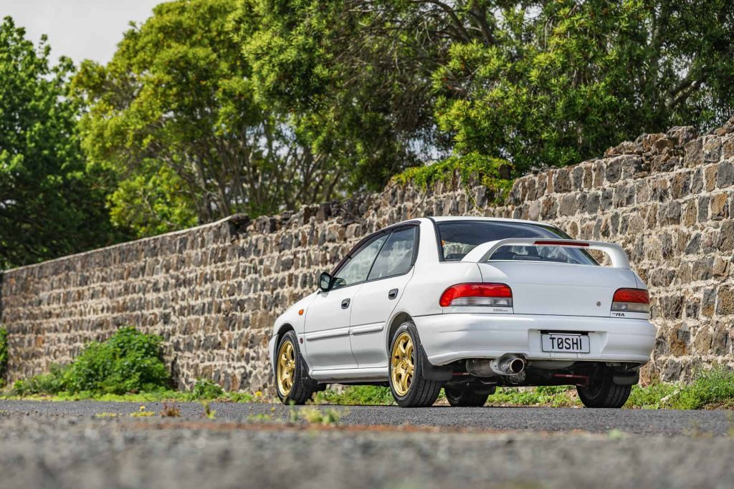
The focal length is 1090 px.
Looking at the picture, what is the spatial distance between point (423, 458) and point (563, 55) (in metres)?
13.8

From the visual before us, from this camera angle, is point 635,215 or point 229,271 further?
point 229,271

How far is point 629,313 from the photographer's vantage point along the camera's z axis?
846cm

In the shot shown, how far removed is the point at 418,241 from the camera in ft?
29.6

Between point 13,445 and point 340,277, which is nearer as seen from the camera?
point 13,445

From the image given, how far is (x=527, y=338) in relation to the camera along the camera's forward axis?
8062mm

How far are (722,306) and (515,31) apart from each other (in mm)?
9791

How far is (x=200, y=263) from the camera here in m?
18.5

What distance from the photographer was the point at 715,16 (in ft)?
57.0

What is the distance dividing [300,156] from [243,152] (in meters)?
1.78

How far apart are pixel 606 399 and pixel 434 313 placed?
1.76 meters

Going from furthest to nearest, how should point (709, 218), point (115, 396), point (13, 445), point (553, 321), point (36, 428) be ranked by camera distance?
point (115, 396) > point (709, 218) > point (553, 321) > point (36, 428) > point (13, 445)

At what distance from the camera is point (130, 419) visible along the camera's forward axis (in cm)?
665

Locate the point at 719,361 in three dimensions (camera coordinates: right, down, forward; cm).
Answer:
(316, 105, 981)

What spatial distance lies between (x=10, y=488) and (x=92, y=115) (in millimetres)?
30069

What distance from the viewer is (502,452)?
376 centimetres

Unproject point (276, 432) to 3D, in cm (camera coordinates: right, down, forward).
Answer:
(-37, 77, 446)

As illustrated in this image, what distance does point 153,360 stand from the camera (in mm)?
18750

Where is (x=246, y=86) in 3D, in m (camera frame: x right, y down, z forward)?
(-3.16, -4.15, 28.81)

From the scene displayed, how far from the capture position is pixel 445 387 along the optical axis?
9875 millimetres

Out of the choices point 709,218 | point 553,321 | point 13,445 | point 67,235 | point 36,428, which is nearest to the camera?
point 13,445

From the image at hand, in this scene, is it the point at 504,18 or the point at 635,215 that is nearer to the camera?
the point at 635,215

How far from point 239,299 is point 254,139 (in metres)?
15.1
